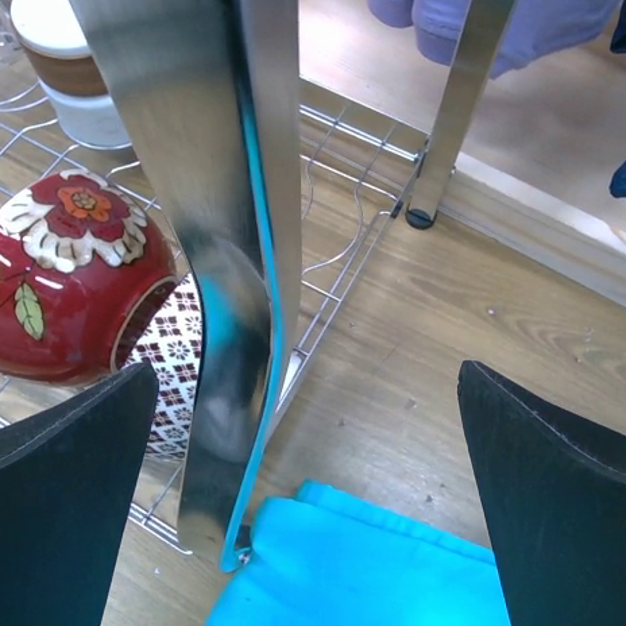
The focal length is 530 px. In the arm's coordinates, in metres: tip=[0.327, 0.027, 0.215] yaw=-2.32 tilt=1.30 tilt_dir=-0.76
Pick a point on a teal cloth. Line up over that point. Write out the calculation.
Teal cloth: pixel (336, 559)
Going straight down, the gripper lands at: (307, 469)
Offset right in the picture ≈ 0.015 m
Offset up in the picture ≈ -0.050 m
Picture right, in the arm's axes = (cos(yaw), sin(yaw)) = (cos(-2.32), sin(-2.32)) = (-0.681, -0.732)
Picture up, in the arm's axes = (-sin(yaw), cos(yaw)) = (0.732, -0.681)
Move = offset right · picture right + offset up · picture up = 0.015 · (-0.681, -0.732) + (-0.050) · (0.732, -0.681) = (-0.047, 0.023) m
Target = tip + move = (0.327, 0.027) + (-0.047, 0.023) = (0.280, 0.050) m
Length of the move = √((-0.047)² + 0.023²) = 0.052 m
Already lined up (within 0.02 m)? 0.052 ≥ 0.02, so no
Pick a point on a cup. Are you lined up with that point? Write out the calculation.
Cup: pixel (66, 278)
Going straight down, the gripper lands at: (307, 469)
Offset right in the picture ≈ -0.104 m
Offset up in the picture ≈ 0.062 m
Picture right, in the arm's axes = (cos(yaw), sin(yaw)) = (cos(-2.32), sin(-2.32)) = (-0.681, -0.732)
Picture up, in the arm's axes = (-sin(yaw), cos(yaw)) = (0.732, -0.681)
Move = offset right · picture right + offset up · picture up = -0.104 · (-0.681, -0.732) + 0.062 · (0.732, -0.681) = (0.116, 0.034) m
Target = tip + move = (0.327, 0.027) + (0.116, 0.034) = (0.443, 0.061) m
Length of the move = √(0.116² + 0.034²) = 0.121 m
Lined up (within 0.02 m)? 0.121 ≥ 0.02, so no
